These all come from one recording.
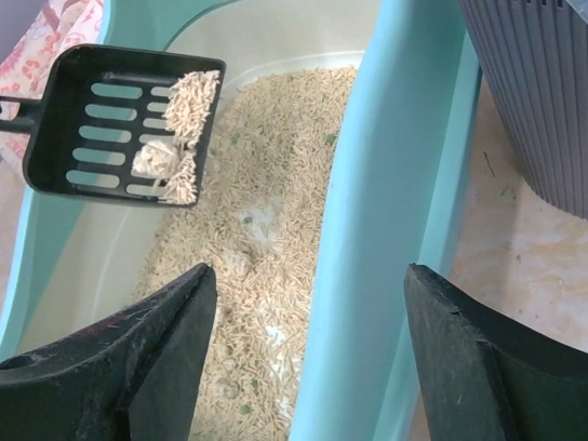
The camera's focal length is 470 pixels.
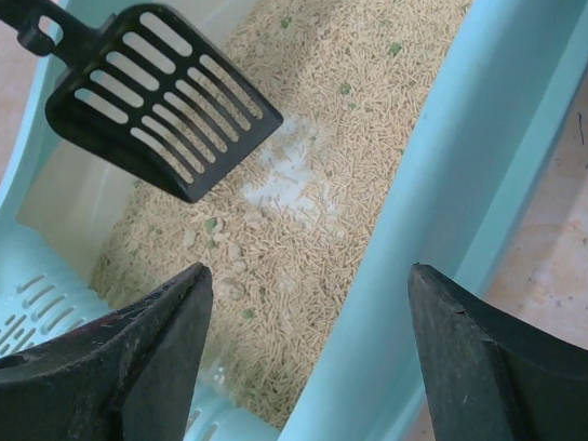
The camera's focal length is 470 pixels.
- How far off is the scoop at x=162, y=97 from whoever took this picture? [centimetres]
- I'd estimate 28.7 cm.
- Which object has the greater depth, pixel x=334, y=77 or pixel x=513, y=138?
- Pixel x=334, y=77 is further away.
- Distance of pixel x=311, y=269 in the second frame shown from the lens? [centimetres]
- 34.3 cm, roughly.
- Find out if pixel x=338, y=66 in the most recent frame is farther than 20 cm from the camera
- Yes
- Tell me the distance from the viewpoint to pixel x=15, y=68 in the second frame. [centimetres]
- It's roughly 59.7 cm from the lens.
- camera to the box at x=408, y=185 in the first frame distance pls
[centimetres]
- The camera is 24.7 cm from the box at x=408, y=185 in the first frame.
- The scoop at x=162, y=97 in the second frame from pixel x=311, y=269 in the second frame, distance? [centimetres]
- About 15.5 cm, straight-line.
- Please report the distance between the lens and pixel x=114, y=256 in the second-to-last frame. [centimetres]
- Roughly 45.6 cm.
